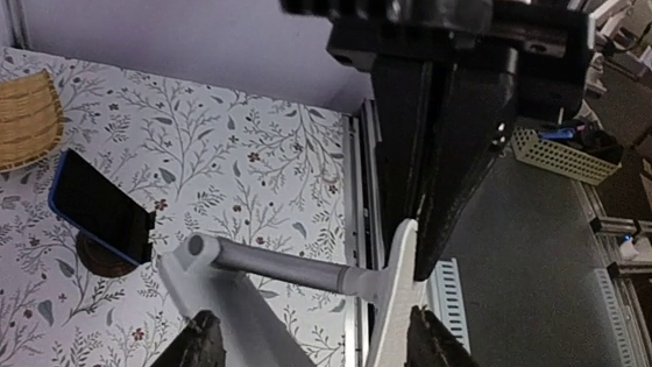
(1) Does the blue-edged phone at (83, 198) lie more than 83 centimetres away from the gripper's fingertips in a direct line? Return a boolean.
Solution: false
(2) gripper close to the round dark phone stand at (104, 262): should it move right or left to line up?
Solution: left
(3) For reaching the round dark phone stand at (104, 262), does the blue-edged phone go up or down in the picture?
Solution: down
